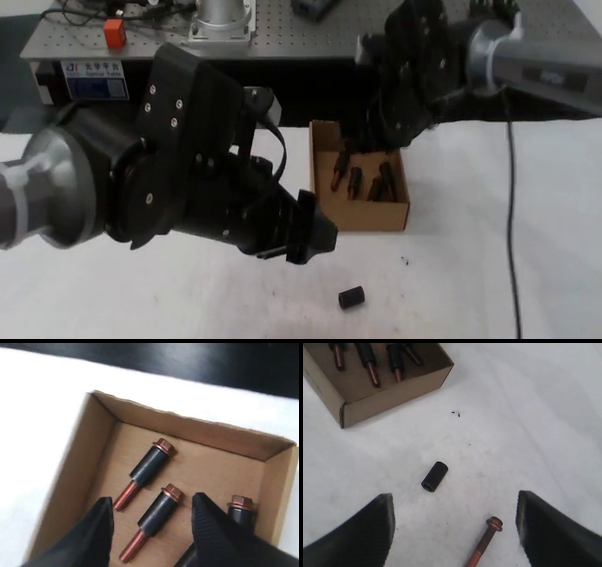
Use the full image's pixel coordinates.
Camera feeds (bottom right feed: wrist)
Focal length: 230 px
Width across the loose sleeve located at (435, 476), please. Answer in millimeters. 17
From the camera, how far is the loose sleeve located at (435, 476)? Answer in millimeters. 256
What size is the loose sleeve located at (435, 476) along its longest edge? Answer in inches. 1.4
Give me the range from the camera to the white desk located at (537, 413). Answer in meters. 0.381
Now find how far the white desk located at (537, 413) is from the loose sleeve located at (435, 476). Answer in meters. 0.220
